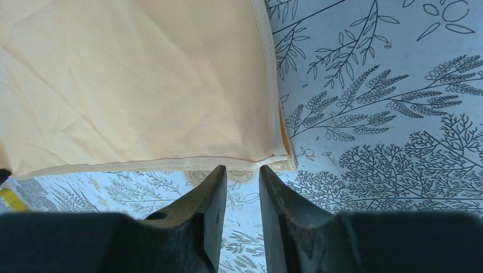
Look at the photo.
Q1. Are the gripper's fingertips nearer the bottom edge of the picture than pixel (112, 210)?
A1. no

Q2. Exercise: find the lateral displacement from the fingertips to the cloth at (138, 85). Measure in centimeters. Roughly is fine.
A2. 9 centimeters left

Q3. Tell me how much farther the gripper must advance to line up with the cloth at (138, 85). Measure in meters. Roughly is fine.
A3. 0.08 meters

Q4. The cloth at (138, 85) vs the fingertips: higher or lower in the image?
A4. higher

